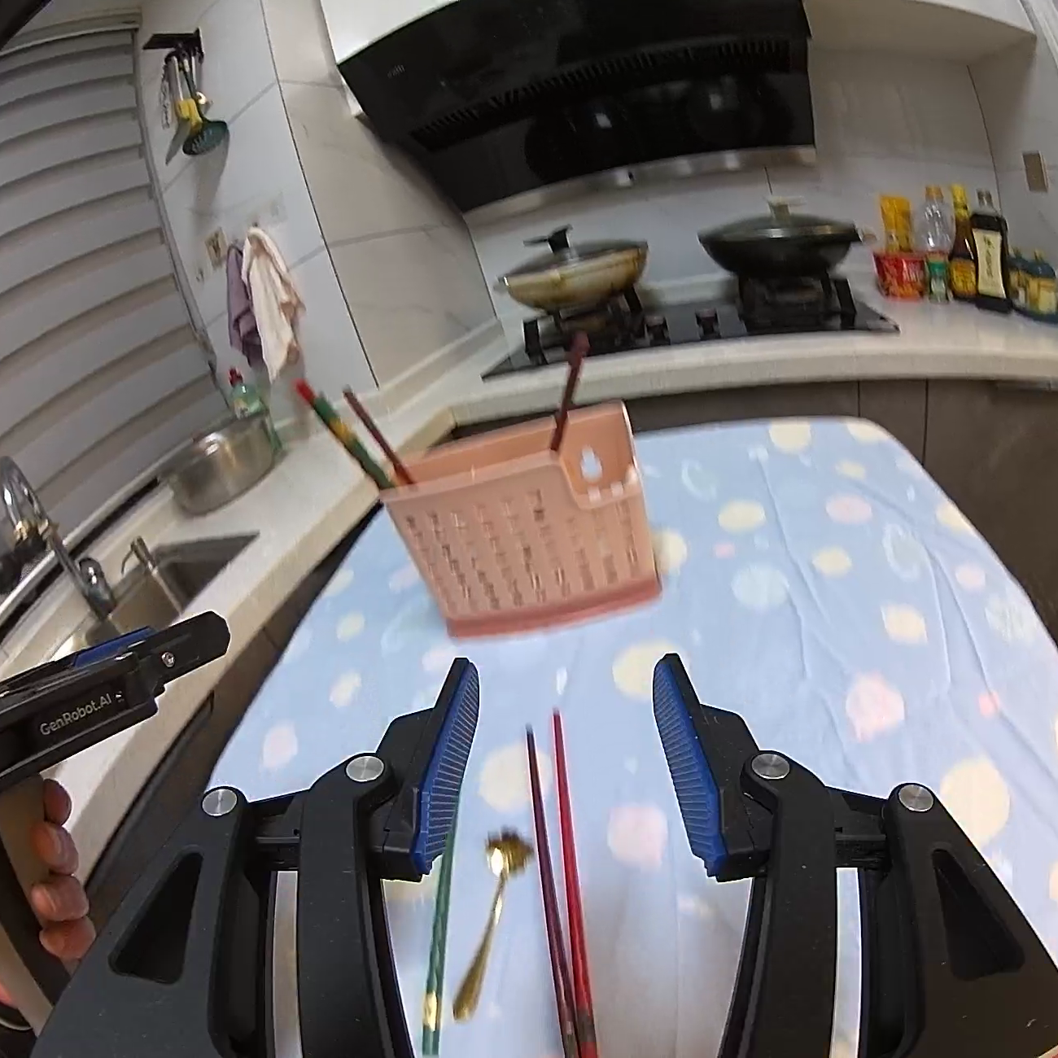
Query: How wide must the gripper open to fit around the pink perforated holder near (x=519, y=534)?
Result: about 0.178 m
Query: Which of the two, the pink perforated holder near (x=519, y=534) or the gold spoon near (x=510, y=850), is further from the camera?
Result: the pink perforated holder
